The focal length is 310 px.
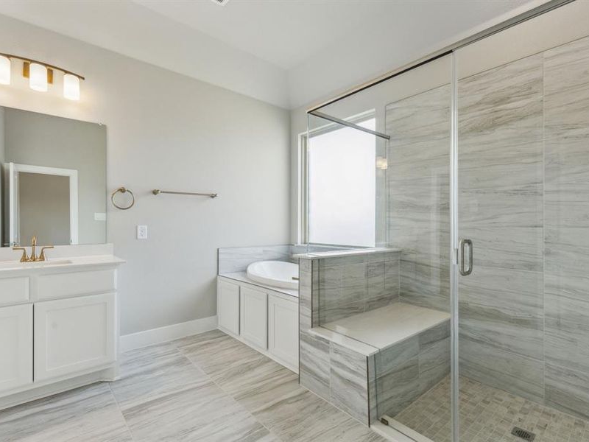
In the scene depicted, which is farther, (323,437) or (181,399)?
(181,399)

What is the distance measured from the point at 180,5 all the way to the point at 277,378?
3.06m

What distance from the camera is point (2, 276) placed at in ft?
5.84

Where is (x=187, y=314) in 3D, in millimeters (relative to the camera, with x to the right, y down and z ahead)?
(-1043, 914, 3022)

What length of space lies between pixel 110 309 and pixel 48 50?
1.98 meters

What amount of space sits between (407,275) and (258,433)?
1.33 meters

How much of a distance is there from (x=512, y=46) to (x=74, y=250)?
10.9 feet

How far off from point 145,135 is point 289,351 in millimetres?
2214

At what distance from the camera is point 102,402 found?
191 centimetres

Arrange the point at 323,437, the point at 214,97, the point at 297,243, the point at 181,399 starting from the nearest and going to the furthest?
1. the point at 323,437
2. the point at 181,399
3. the point at 214,97
4. the point at 297,243

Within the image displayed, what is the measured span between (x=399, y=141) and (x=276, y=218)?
1.89 m

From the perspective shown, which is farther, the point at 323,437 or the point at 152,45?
the point at 152,45

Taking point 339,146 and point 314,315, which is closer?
point 314,315

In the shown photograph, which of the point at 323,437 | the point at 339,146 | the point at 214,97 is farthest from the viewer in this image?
the point at 214,97

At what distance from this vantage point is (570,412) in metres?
1.71

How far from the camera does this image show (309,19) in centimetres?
274

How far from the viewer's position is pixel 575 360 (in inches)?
68.6

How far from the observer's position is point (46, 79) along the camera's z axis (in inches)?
89.0

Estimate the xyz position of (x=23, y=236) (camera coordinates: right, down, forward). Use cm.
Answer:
(-194, 11, 222)

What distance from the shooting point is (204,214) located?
123 inches

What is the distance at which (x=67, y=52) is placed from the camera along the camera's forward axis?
7.88ft

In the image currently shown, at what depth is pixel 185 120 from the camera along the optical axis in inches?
118

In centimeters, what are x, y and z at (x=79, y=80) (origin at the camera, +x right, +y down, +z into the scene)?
(-169, -110, 244)
